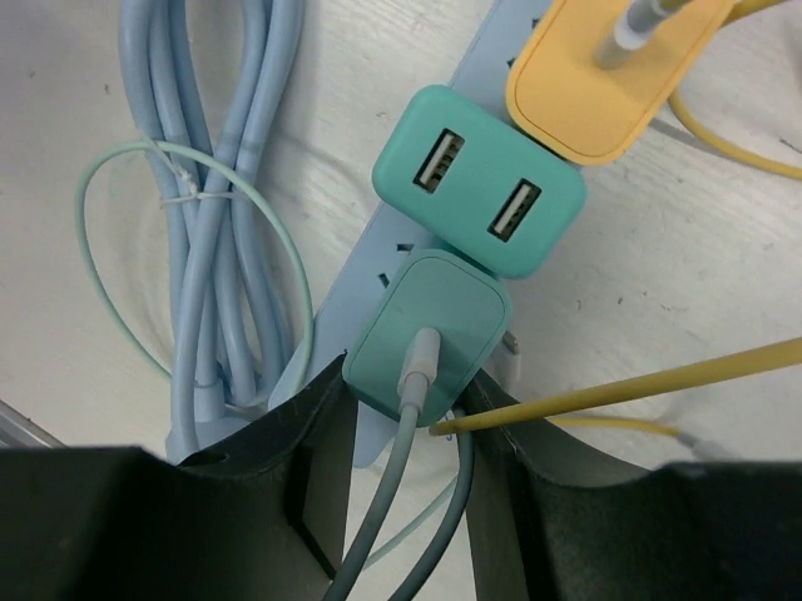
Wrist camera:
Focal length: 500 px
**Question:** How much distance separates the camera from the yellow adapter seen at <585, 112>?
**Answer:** 9.7 centimeters.

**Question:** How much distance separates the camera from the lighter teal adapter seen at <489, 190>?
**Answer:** 10.0 centimeters.

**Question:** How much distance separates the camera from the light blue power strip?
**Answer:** 15.2 centimeters.

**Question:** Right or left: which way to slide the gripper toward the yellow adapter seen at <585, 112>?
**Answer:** Right.

